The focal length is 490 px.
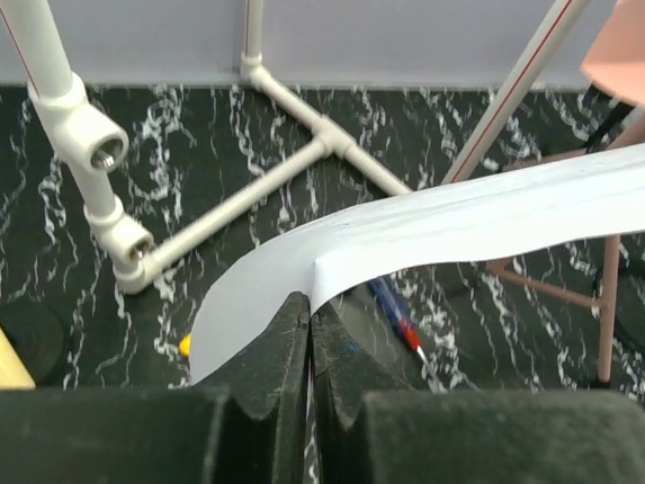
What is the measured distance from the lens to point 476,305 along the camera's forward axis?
673 mm

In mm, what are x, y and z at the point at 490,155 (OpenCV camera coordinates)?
(283, -145, 822)

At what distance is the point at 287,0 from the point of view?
71.4 centimetres

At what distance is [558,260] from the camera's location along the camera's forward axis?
2.425ft

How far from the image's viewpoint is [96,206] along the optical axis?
410mm

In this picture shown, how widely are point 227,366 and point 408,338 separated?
21.65 inches

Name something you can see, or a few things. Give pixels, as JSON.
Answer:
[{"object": "page", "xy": [522, 205]}]

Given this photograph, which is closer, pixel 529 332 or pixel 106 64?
pixel 529 332

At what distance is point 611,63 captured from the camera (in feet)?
0.816

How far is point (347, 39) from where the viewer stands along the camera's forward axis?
31.10 inches

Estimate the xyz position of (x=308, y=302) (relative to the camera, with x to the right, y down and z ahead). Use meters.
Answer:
(-0.004, 0.017, 0.139)

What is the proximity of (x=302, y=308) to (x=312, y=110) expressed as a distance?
67.0cm

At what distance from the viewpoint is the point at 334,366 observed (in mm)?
88

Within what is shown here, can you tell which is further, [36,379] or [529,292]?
[529,292]

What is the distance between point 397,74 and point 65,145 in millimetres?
668

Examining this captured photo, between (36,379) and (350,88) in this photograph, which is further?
(350,88)

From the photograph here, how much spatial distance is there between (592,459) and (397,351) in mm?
605

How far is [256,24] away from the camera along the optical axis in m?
0.712
